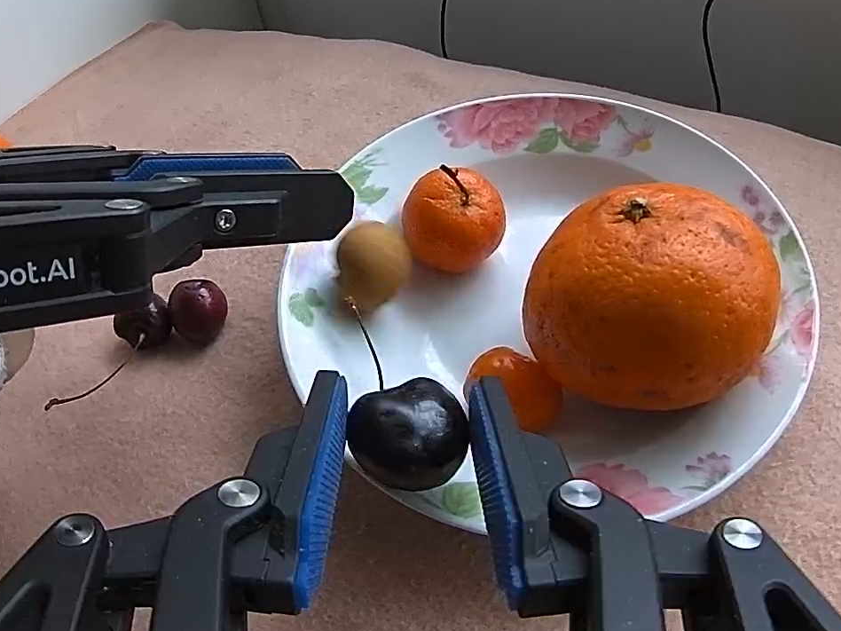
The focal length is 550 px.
camera range to the flowered white plate ... 8.6 inches.
the small orange fruit at 454,214/the tangerine at 656,289 farther from lens ... The small orange fruit.
width of the small orange fruit at 454,214 ... 1.4 inches.
